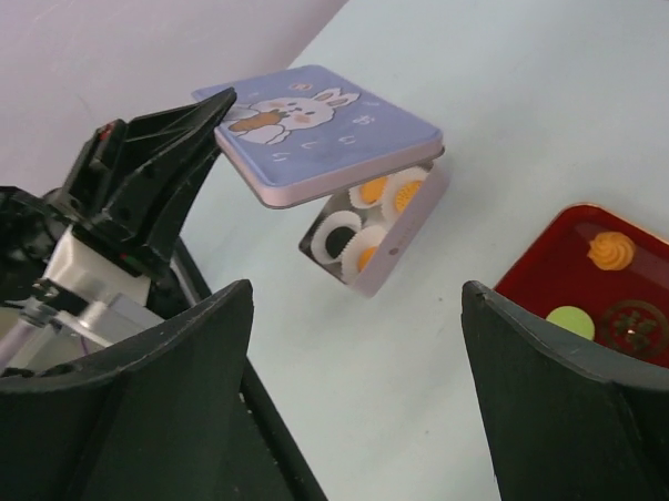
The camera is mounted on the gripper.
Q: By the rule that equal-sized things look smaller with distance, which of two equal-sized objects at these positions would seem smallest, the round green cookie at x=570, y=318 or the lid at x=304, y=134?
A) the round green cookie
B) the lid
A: A)
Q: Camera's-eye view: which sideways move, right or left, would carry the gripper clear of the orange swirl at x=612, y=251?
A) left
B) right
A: A)
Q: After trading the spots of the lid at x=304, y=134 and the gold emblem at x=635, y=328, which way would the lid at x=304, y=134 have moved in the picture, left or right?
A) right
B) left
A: A)
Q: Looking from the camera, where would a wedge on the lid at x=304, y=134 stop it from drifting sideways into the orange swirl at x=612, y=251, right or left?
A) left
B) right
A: B)
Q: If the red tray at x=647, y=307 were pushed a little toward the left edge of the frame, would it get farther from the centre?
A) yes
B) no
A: B)
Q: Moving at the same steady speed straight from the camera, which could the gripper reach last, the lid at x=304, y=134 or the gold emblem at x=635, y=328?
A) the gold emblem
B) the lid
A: A)
